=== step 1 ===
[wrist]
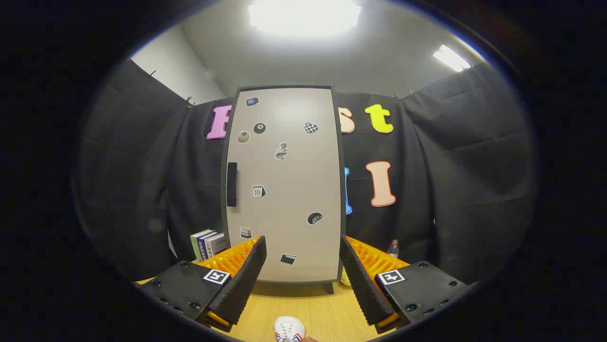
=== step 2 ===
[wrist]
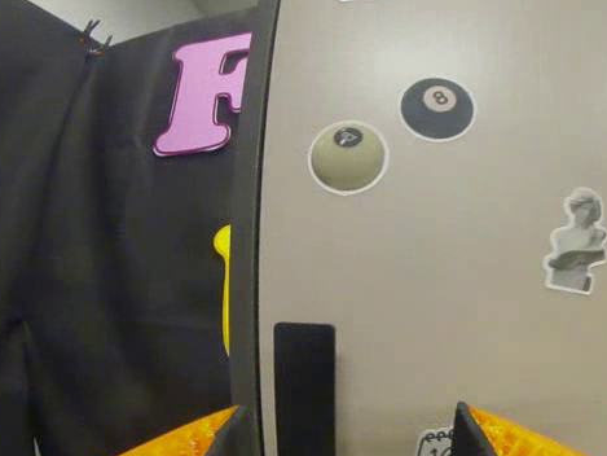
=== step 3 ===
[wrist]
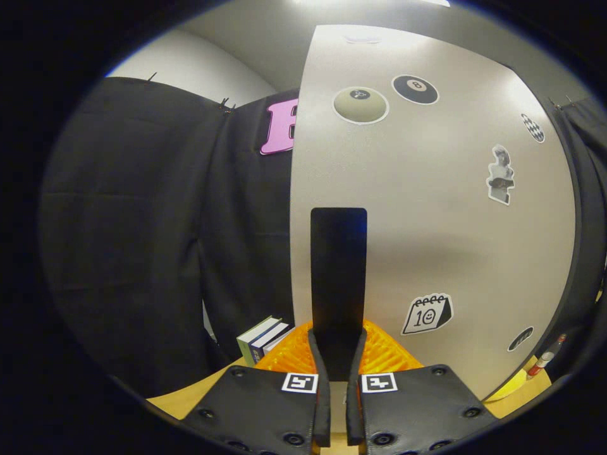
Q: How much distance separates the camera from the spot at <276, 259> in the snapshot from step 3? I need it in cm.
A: 67.8 centimeters
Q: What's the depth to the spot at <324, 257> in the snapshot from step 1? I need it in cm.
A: 41.1 centimeters
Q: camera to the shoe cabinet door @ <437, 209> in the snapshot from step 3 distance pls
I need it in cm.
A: 13.0 centimeters
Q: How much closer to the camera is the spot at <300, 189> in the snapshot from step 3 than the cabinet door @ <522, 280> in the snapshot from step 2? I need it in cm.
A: 3.7 centimeters
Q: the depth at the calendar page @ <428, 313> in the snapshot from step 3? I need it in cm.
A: 13.1 centimeters
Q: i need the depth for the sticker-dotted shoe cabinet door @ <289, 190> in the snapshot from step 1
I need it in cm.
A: 43.1 centimeters
